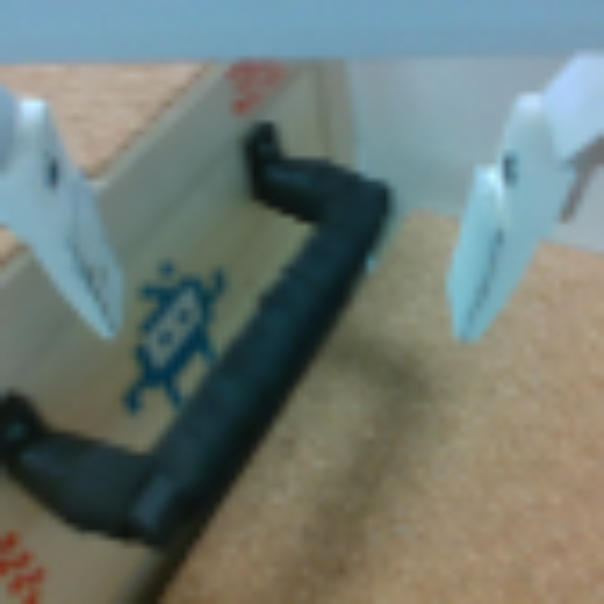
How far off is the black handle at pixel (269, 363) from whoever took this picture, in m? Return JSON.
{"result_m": 0.318}
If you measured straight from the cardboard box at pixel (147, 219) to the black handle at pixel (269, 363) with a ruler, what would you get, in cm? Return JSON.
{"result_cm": 8.2}
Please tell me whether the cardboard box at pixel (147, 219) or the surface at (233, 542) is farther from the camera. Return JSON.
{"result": "surface at (233, 542)"}
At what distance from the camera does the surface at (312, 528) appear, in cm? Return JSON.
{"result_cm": 43.6}
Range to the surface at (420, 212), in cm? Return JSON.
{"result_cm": 59.5}
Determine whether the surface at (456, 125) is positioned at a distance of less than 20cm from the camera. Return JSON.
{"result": false}
